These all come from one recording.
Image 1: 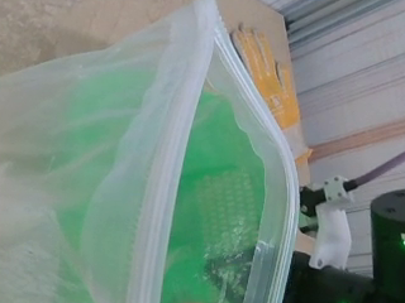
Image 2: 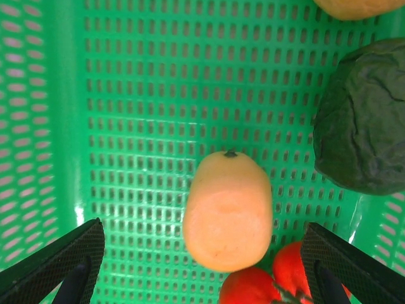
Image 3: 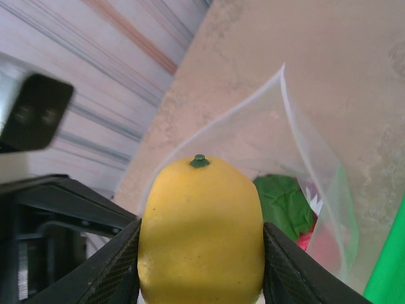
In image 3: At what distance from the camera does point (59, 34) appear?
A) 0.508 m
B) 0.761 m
A
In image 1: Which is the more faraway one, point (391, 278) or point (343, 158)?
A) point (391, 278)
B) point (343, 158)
B
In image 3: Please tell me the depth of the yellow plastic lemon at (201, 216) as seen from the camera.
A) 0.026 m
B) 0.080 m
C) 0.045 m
B
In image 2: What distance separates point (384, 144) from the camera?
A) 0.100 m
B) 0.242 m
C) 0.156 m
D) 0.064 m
A
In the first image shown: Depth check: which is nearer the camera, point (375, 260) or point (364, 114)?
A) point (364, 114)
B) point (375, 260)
B
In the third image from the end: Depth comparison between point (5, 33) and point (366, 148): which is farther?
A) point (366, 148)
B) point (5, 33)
A
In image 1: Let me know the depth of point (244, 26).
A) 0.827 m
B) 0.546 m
A
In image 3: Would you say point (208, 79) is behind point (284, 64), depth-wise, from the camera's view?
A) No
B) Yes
B
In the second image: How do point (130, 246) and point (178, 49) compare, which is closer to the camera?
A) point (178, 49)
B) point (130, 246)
A
